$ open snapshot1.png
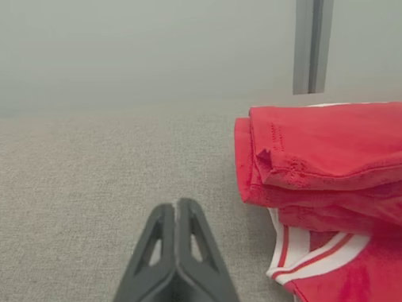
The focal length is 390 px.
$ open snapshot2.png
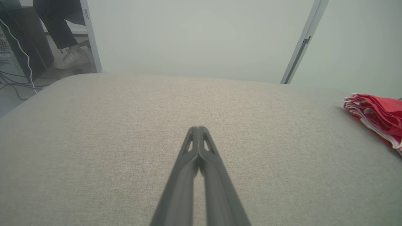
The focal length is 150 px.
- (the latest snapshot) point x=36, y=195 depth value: 0.18 m
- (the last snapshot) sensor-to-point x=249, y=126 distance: 0.31 m
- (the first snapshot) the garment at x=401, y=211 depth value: 0.22 m
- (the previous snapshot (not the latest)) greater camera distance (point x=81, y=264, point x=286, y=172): point x=81, y=264
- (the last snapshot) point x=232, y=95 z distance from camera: 0.41 m
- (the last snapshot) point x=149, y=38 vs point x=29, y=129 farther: point x=149, y=38
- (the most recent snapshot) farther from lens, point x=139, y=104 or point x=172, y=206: point x=139, y=104
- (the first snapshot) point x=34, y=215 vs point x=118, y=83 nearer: point x=34, y=215
